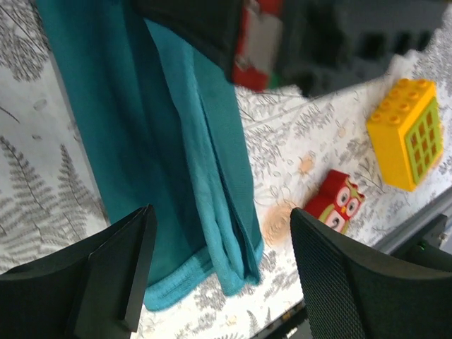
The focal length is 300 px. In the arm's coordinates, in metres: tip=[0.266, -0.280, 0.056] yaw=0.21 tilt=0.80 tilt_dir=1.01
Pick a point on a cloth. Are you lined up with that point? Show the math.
Cloth: at (167, 162)
Going straight down, the gripper lands at: (190, 191)
Offset right in the picture ≈ -0.007 m
Offset up in the picture ≈ 0.016 m
Picture right, in the arm's axes = (cos(yaw), sin(yaw)) = (cos(0.21), sin(0.21)) = (0.978, 0.208)
Picture up, in the arm's axes = (-sin(yaw), cos(yaw)) = (-0.208, 0.978)
Move = offset right × picture right + offset up × picture up = -0.007 × (0.978, 0.208) + 0.016 × (-0.208, 0.978) = (-0.010, 0.014) m
Goal = tip + move = (0.266, -0.280) + (-0.010, 0.014) = (0.256, -0.266) m
Distance to move = √((-0.010)² + 0.014²) = 0.017 m
Lined up (within 0.02 m)? 0.017 < 0.02, so yes
